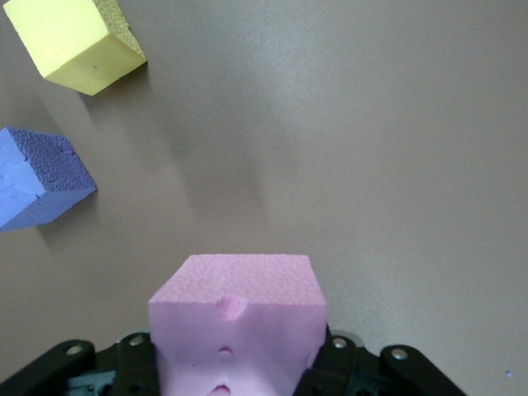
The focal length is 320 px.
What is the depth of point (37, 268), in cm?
31.6
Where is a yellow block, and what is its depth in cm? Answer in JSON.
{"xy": [78, 37], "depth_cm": 22.8}
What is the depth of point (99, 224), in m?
0.305
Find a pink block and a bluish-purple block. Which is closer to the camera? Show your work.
Pink block: at (238, 317), depth ≈ 9.8 cm
Bluish-purple block: at (37, 176), depth ≈ 24.0 cm
Compare the depths: 9.8 < 24.0
Closer to the camera: pink block
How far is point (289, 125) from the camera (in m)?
0.278
